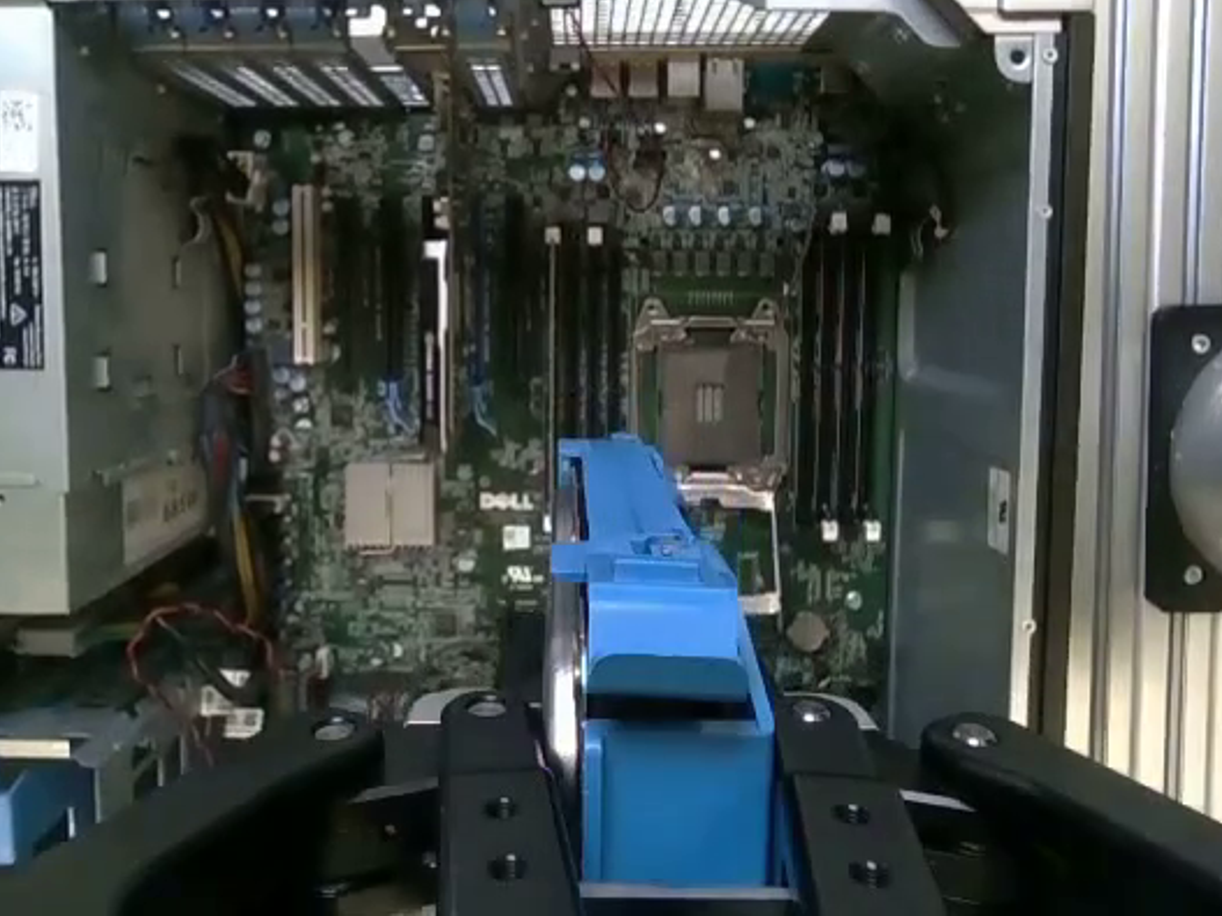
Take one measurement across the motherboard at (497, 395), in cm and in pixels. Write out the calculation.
True size ~ 31.5 cm
Edge pixels: (256, 402), (889, 384)
Size in the image = sqrt((889 - 256)**2 + (402 - 384)**2) = 633 px
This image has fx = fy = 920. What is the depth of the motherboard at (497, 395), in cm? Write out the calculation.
Depth = focal length * true size / size in the image = 920 * 31.5 / 633 = 45.8 cm
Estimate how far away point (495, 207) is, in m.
0.452
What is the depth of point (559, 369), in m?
0.454
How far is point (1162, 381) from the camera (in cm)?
47.0
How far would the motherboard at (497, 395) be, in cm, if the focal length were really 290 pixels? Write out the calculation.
Depth = focal length * true size / size in the image = 290 * 31.5 / 633 = 14.4 cm
